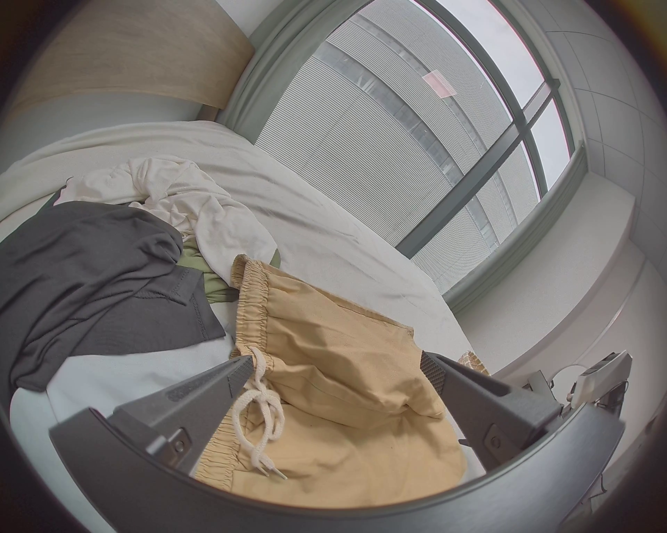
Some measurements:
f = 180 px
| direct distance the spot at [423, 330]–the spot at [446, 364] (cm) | 55.6 |
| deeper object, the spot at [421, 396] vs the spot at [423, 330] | spot at [423, 330] |
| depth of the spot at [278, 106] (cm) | 82.2 |
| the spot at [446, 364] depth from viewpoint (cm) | 7.2 |
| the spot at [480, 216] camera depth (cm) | 125.2 |
